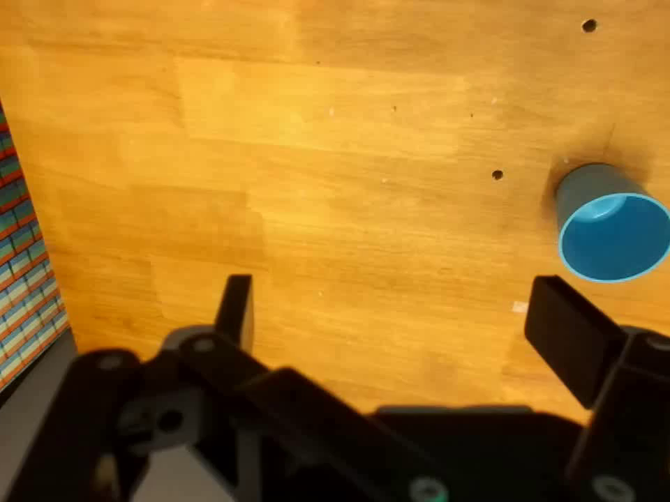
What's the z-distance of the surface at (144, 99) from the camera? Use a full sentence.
Looking through the camera, the surface at (144, 99) is about 20.3 inches away.
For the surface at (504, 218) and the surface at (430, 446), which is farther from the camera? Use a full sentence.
When the surface at (504, 218) and the surface at (430, 446) are compared by camera distance, the farther is the surface at (504, 218).
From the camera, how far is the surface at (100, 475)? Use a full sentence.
As far as I can tell, the surface at (100, 475) is 3.0 inches from the camera.
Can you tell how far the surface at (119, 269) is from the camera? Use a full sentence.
The surface at (119, 269) lies at roughly 25.4 inches from the camera.
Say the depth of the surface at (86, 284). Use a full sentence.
The surface at (86, 284) has a depth from the camera of 26.5 inches.
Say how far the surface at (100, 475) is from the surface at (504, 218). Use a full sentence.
The direct distance between the surface at (100, 475) and the surface at (504, 218) works out to 18.8 inches.
